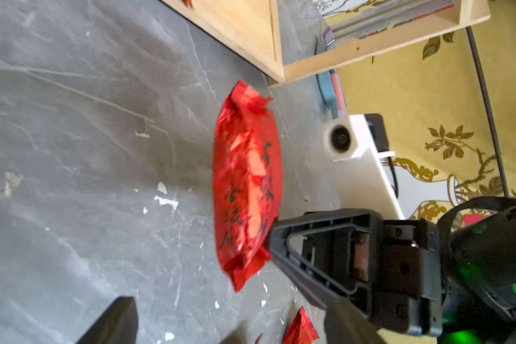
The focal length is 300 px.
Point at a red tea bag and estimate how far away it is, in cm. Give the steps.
Pixel: (246, 146)
Endpoints: (247, 85), (247, 279)
Size in pixels = 279 - 85 = 194 px
True size: about 9.3 cm
Distance from the camera = focal length * true size / size in pixels = 300 * 9.3 / 194 = 14.4 cm
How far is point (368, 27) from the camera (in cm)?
80.3
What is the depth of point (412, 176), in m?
0.702
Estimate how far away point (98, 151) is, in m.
0.184
